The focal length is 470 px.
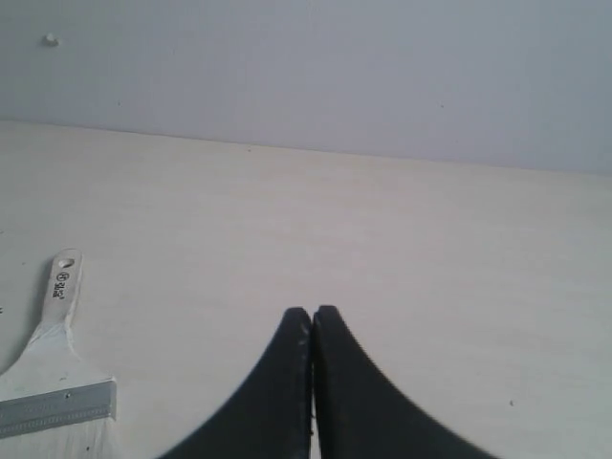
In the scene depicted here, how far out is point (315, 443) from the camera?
29.9 centimetres

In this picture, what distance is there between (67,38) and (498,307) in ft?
2.073

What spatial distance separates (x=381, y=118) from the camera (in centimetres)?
64.6

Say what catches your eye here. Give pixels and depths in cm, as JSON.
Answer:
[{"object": "paint brush", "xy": [53, 363], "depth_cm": 33.4}]

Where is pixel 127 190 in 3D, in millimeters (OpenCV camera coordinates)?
(-207, -24, 553)

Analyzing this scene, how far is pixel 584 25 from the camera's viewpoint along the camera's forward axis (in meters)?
0.550

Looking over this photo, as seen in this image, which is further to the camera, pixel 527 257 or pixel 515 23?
pixel 515 23

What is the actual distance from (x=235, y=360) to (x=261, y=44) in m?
0.420

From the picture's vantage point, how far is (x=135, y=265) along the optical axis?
438 millimetres

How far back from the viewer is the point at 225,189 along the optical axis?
56.9 cm

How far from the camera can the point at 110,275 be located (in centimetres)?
42.5

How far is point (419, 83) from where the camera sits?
2.013ft

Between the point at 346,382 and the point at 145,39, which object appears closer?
the point at 346,382

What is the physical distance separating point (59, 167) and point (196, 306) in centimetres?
31.9

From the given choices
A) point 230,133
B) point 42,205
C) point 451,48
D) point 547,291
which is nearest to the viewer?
point 547,291

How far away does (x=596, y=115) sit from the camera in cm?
60.8

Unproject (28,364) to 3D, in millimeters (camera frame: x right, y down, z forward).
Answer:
(-193, 107, 332)

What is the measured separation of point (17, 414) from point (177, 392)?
0.097m
